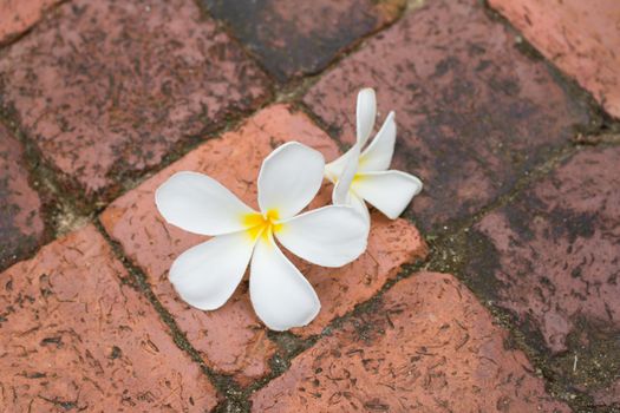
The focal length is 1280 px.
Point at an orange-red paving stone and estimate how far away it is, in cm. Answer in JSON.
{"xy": [240, 174], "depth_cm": 52.8}
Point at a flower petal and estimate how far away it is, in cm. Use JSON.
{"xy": [200, 204], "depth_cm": 47.1}
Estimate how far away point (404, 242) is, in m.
0.516
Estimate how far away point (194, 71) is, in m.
0.553
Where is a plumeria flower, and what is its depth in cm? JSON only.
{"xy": [259, 236], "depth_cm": 48.4}
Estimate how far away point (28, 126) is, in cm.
53.9
